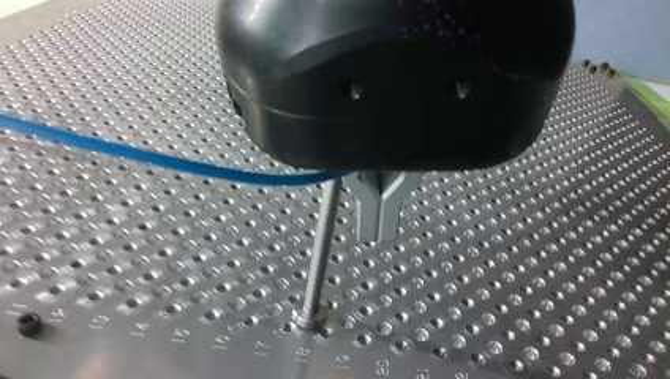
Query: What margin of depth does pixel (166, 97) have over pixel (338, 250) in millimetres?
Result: 147 mm
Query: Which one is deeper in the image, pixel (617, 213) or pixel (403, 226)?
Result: pixel (617, 213)
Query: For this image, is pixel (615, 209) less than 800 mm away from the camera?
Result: yes
